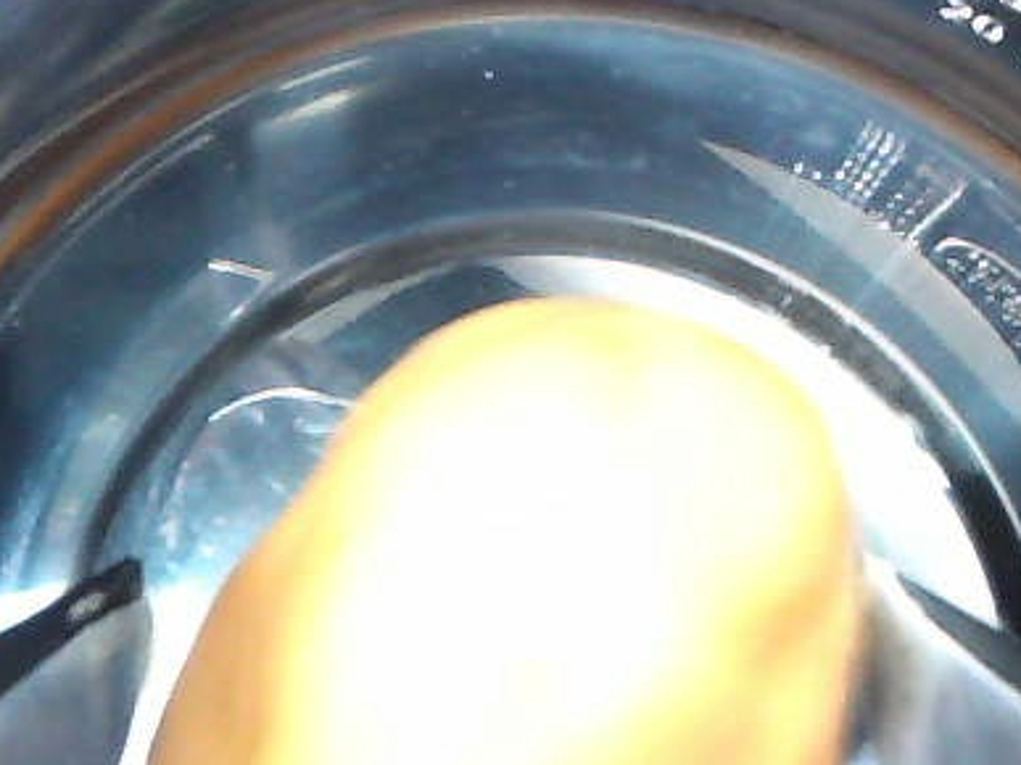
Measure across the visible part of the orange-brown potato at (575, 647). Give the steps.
Real size ~ 6.1 cm
Edges: (196, 647), (856, 647)
Size in pixels = 856 - 196 = 660 px
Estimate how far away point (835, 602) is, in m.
0.11
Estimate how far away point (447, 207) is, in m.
0.16
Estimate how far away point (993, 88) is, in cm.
12.7
